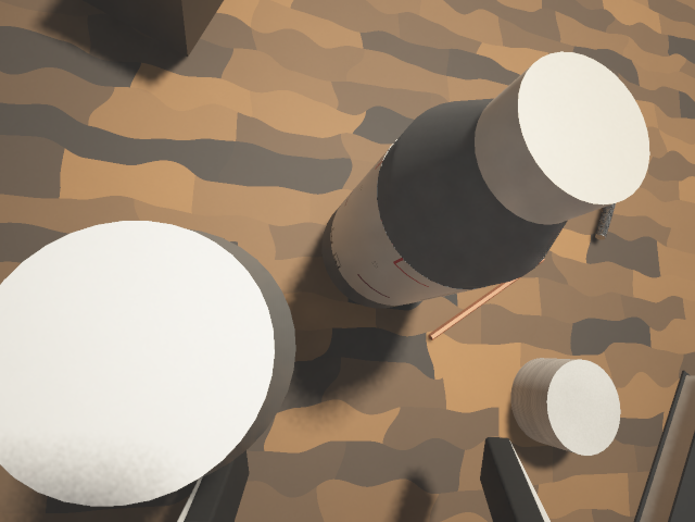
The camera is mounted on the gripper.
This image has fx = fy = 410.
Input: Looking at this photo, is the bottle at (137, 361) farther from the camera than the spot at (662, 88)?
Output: No.
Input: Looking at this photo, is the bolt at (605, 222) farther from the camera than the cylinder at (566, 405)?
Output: Yes.
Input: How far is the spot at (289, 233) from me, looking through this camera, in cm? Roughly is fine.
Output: Around 17 centimetres.
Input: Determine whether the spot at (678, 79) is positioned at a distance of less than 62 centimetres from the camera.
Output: Yes.
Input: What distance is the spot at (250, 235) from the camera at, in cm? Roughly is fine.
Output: Around 16 centimetres.
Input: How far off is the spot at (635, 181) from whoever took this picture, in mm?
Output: Around 77 millimetres.
